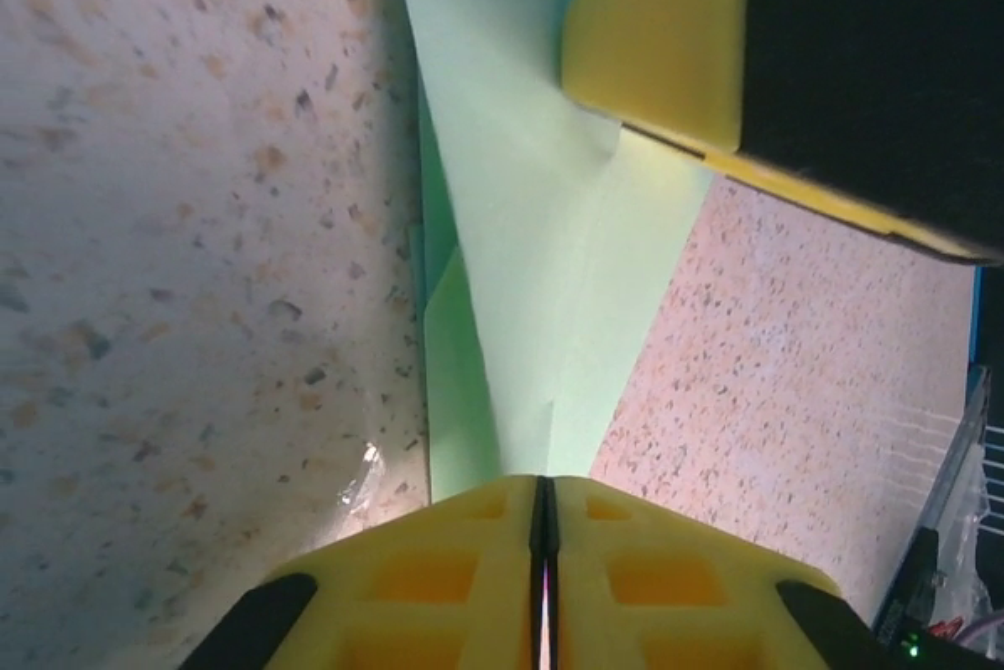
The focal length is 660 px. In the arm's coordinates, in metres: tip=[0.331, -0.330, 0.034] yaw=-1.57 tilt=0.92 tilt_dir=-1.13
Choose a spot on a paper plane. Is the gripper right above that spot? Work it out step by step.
Paper plane: at (538, 251)
Spot straight below the gripper: (441, 461)
Offset right in the picture ≈ 0.020 m
Offset up in the picture ≈ 0.034 m
Picture right, in the arm's axes = (cos(yaw), sin(yaw)) = (cos(-1.57), sin(-1.57)) = (0.001, -1.000)
Picture up, in the arm's axes = (-sin(yaw), cos(yaw)) = (1.000, 0.001)
Move = offset right × picture right + offset up × picture up = 0.020 × (0.001, -1.000) + 0.034 × (1.000, 0.001) = (0.034, -0.020) m
New position = tip + move = (0.331, -0.330) + (0.034, -0.020) = (0.365, -0.350) m
Distance to move = √(0.034² + (-0.020)²) = 0.039 m
Lined up (within 0.02 m)? 0.039 ≥ 0.02, so no
